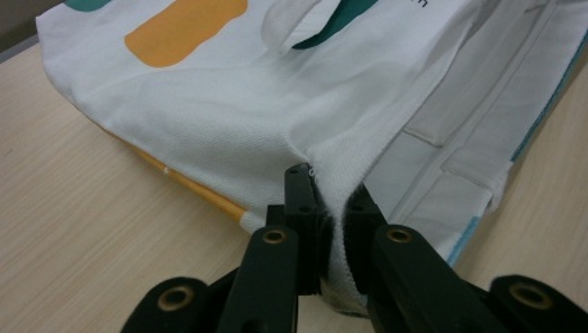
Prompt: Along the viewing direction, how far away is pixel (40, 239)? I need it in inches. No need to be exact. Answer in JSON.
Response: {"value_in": 8}

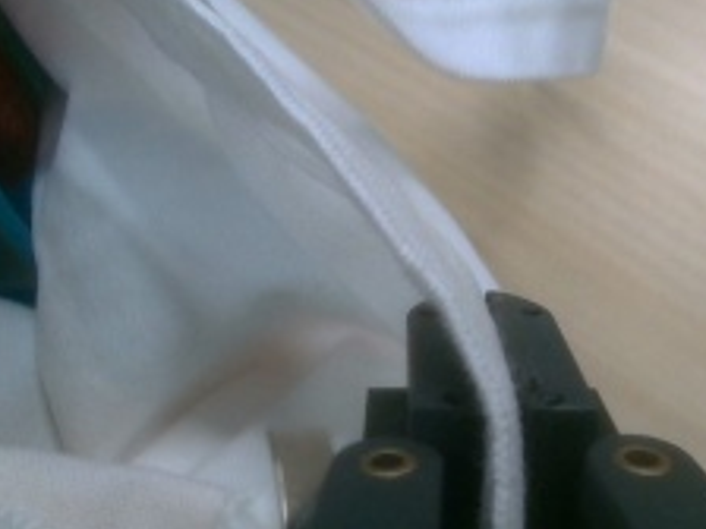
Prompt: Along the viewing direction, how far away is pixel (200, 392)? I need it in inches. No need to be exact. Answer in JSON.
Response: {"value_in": 7}

